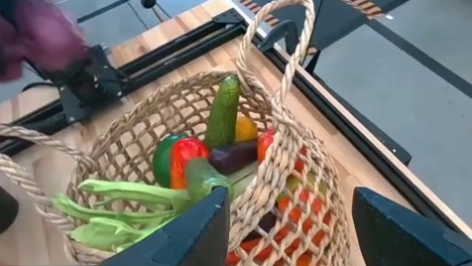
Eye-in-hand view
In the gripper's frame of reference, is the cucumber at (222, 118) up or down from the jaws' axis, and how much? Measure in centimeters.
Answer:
Down by 6.5 centimeters.
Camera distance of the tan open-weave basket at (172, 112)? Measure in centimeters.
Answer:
~47.9 centimeters.
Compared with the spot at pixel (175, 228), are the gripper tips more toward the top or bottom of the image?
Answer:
Top.
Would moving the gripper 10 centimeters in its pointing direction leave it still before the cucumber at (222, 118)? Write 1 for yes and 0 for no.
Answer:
1
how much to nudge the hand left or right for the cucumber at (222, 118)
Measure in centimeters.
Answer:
Left by 6.7 centimeters.
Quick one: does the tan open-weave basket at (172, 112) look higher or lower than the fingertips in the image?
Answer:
Higher.
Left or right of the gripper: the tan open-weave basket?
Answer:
Left.
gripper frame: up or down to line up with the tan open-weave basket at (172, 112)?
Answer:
Down.
